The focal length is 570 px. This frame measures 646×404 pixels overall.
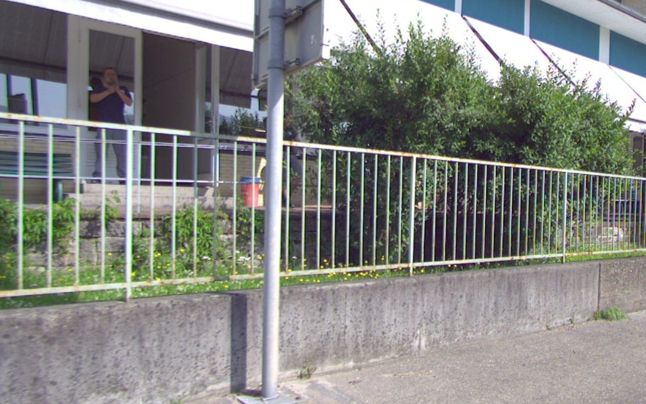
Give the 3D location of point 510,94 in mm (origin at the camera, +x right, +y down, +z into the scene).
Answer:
(2935, -1625, 8753)

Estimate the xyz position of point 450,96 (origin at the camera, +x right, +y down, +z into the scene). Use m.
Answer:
(1.82, -1.43, 7.98)

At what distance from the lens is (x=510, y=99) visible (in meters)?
7.76

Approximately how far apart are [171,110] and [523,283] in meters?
8.18

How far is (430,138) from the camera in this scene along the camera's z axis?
23.4 ft

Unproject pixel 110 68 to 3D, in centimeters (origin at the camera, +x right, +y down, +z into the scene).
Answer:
(-326, -199, 938)

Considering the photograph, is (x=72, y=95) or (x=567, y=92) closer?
(x=567, y=92)

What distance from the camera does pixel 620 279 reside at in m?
7.09

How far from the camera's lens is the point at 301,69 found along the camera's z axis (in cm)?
405

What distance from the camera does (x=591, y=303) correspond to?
6.70 meters

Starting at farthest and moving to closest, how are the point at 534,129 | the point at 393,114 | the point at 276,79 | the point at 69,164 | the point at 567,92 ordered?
the point at 69,164 → the point at 567,92 → the point at 534,129 → the point at 393,114 → the point at 276,79

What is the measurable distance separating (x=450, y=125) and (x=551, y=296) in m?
2.18

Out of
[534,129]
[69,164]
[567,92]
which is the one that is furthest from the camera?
[69,164]

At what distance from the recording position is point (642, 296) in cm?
741

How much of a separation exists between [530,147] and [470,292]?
9.75ft

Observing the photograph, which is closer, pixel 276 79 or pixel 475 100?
pixel 276 79

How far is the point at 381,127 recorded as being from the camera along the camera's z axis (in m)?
6.98

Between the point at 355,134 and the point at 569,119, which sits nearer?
the point at 355,134

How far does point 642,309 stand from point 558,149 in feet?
7.85

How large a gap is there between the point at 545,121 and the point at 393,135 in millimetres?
2124

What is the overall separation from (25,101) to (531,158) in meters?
13.1

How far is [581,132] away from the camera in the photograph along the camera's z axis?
27.8ft

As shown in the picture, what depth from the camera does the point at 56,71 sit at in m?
19.9
